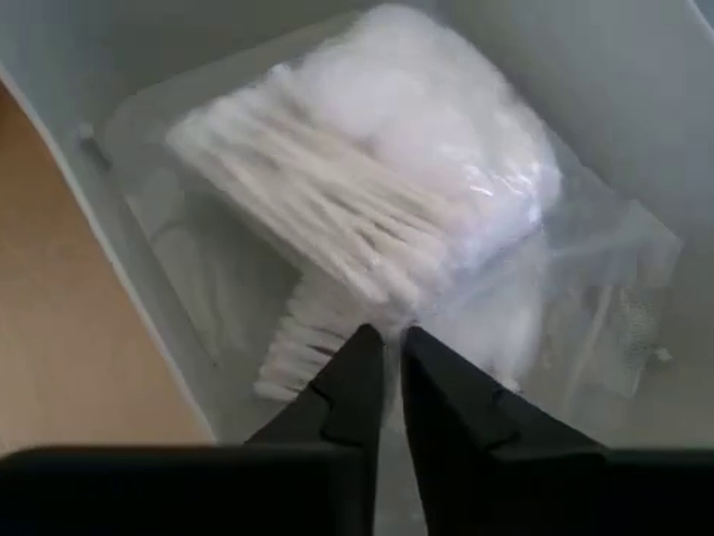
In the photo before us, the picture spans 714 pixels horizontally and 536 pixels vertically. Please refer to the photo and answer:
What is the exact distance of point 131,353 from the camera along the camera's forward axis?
14.1cm

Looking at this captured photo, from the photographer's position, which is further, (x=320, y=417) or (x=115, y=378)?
(x=115, y=378)

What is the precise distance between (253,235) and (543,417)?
4.10 inches

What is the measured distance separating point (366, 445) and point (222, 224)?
104 millimetres

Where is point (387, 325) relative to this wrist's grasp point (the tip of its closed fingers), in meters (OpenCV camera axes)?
(-0.002, -0.004, 0.002)

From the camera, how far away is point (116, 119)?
149 mm

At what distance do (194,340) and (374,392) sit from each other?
84 mm

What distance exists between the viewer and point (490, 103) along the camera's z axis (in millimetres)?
124

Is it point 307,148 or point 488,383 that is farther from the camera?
point 307,148

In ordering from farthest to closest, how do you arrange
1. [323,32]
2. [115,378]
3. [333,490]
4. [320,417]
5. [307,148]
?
[323,32], [115,378], [307,148], [320,417], [333,490]

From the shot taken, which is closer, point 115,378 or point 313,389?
point 313,389

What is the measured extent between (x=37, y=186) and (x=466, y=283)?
130mm

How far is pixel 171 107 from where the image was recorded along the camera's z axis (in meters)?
0.154

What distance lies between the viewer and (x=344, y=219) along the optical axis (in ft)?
0.371

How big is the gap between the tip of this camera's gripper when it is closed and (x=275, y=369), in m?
0.038

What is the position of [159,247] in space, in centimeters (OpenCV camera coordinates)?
(-6.0, -0.6, 14.5)

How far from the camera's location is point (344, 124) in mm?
117

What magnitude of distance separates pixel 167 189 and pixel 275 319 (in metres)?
0.053

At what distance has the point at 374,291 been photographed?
0.361 feet

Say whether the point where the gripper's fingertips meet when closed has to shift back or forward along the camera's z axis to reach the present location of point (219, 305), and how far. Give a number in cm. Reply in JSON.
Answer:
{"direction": "forward", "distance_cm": 3.5}

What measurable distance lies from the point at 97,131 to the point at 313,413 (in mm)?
126

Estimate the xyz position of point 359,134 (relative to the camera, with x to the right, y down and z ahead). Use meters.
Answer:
(0.000, -0.032, 0.117)

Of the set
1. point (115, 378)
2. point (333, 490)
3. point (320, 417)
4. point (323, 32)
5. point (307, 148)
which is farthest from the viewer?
point (323, 32)

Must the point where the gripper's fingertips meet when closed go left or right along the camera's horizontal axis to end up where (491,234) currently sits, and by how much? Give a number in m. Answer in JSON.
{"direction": "right", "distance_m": 0.023}

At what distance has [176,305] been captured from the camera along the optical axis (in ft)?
0.472

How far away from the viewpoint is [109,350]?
14.0cm

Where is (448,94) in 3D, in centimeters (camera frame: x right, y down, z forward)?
(2.3, -4.4, 12.2)
